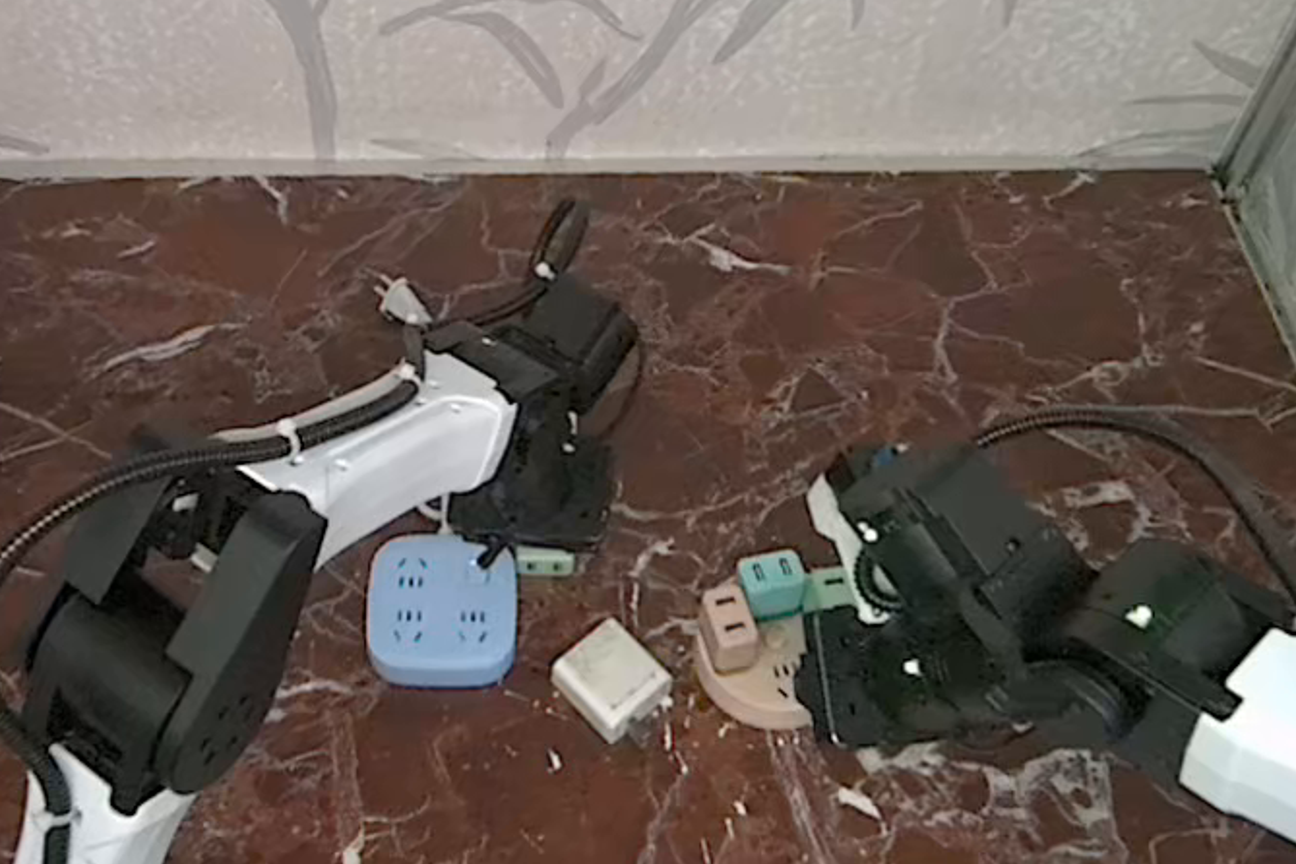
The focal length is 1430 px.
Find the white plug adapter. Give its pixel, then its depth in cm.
(609, 673), 91.5 cm
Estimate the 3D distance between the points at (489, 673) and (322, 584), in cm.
13.5
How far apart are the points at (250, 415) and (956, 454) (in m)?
0.61
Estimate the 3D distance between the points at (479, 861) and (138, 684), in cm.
38.9
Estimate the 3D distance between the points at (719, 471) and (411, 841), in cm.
34.5
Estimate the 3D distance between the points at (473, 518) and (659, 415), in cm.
22.5
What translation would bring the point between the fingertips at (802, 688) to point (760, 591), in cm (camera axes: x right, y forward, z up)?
-0.2, 12.0, 2.9
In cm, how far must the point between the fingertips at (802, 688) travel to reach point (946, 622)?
16.4
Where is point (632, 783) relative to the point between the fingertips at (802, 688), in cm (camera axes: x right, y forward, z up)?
-8.4, 11.4, -9.1
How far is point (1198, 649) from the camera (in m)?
0.53
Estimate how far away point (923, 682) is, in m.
0.65
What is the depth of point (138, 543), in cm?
57.0
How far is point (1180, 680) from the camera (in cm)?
51.8
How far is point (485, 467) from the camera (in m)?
0.72
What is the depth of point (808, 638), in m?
0.69
